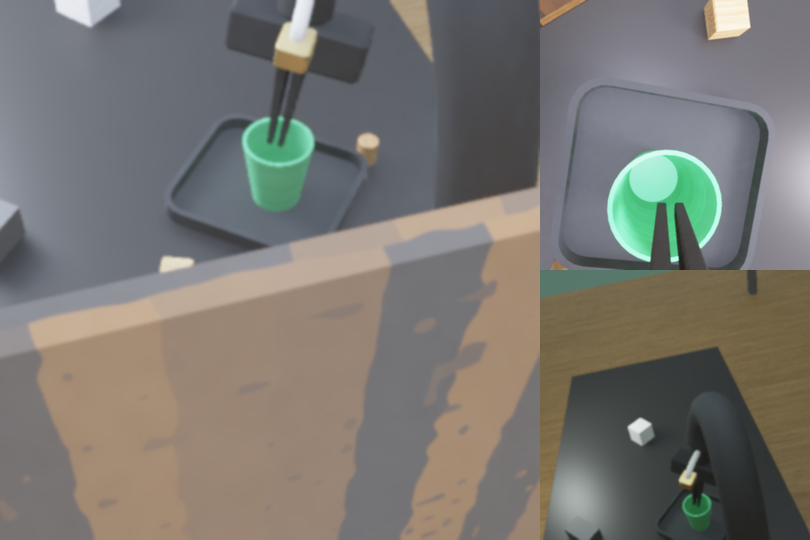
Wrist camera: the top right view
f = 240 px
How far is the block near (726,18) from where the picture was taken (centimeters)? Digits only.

22.4

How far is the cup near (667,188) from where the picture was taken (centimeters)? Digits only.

24.4

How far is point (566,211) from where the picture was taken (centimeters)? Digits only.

23.0

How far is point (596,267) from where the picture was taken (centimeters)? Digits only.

22.4

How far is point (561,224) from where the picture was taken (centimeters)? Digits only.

21.8

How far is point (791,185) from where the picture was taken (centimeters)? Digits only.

27.7

